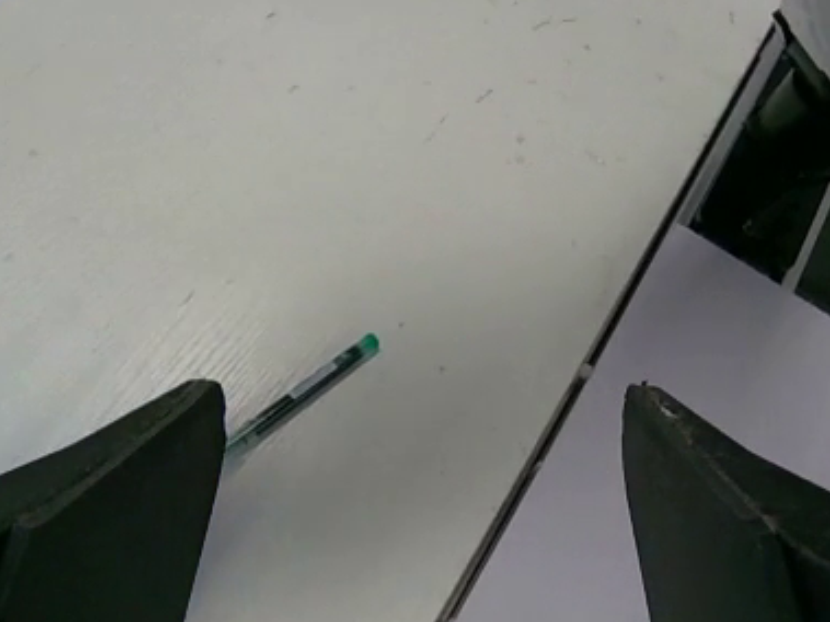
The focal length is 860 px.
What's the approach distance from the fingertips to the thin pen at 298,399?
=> 6.7 in
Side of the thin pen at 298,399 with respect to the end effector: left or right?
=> Left
